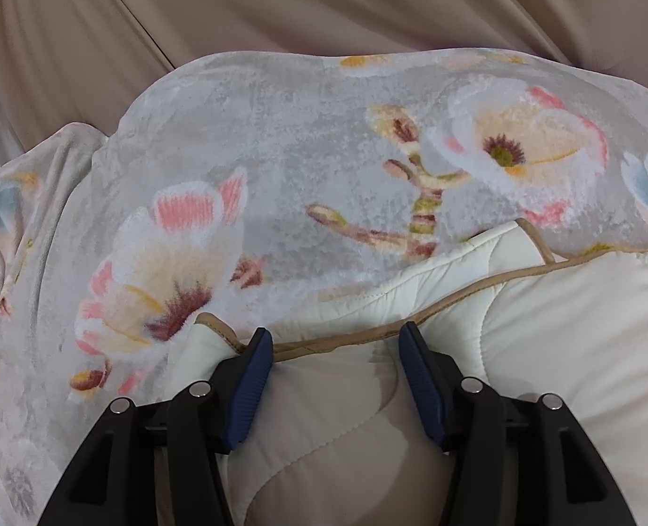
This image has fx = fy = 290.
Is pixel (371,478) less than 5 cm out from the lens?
no
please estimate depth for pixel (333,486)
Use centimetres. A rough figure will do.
8
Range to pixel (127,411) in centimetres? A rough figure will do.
6
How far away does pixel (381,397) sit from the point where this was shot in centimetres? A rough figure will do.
10
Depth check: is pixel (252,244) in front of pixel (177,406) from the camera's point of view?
no
